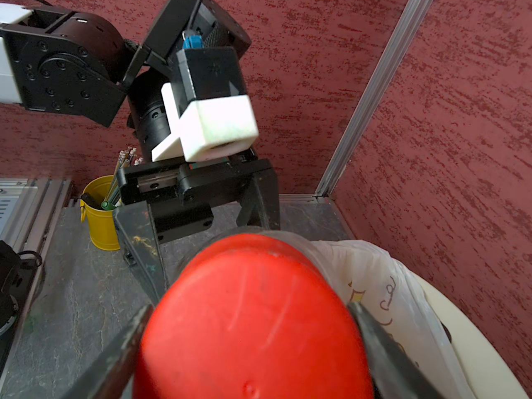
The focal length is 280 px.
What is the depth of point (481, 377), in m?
0.267
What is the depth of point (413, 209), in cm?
61.5
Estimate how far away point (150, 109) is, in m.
0.231
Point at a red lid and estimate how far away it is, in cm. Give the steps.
Location: (253, 329)
Opposite edges: (147, 326), (356, 326)
Span in the image = 356 − 147 = 209 px
True span ≈ 5.8 cm
Distance from the camera = focal length × true span ÷ span in the image = 280 × 5.8 ÷ 209 = 7.8 cm
